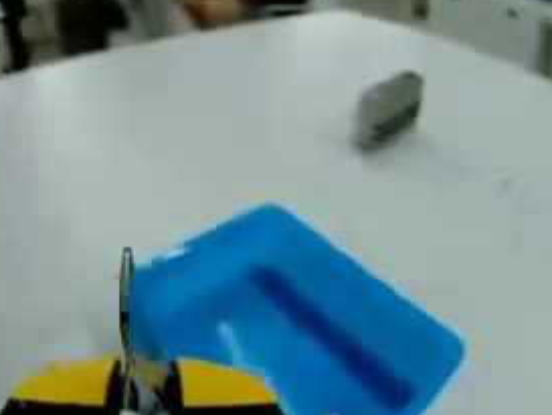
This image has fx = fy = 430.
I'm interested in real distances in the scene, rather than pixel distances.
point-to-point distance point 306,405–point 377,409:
4.4 centimeters
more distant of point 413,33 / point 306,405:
point 413,33
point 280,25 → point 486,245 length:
74.9 centimeters
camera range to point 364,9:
290.7 centimeters
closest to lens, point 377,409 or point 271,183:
point 377,409
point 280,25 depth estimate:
93.4 centimeters
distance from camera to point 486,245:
36.6 centimeters
